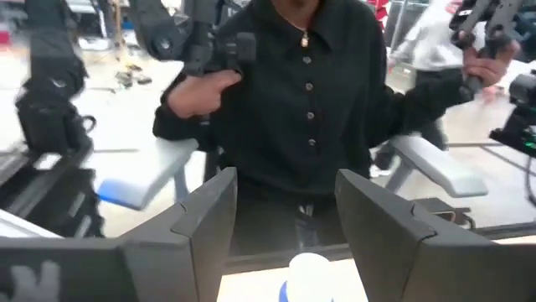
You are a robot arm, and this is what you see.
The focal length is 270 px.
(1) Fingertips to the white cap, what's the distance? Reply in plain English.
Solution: The white cap is 6.6 cm away.
